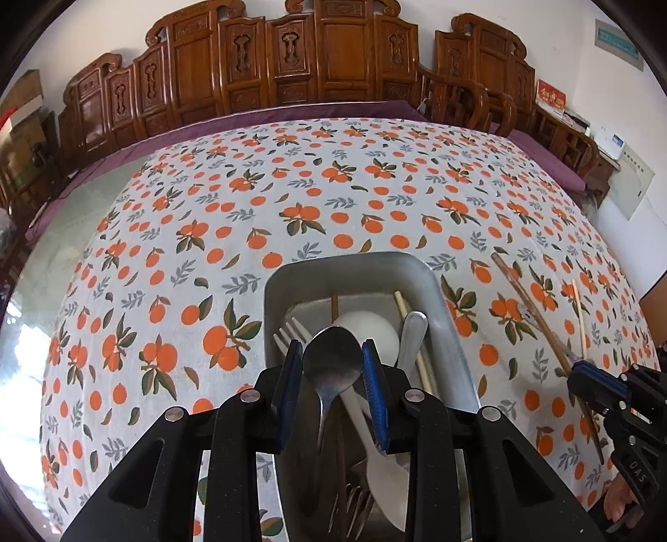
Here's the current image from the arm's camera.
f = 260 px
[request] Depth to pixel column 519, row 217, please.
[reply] 31.4 centimetres, roughly.
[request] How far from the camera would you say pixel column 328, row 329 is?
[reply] It's 13.2 centimetres away.
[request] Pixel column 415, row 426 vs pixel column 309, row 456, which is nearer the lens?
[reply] Pixel column 415, row 426 is closest.
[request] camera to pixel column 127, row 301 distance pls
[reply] The camera is 22.3 centimetres from pixel column 127, row 301.
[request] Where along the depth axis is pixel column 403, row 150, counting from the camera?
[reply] Roughly 41.3 centimetres from the viewpoint.
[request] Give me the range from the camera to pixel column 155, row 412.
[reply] It's about 16.0 centimetres away.
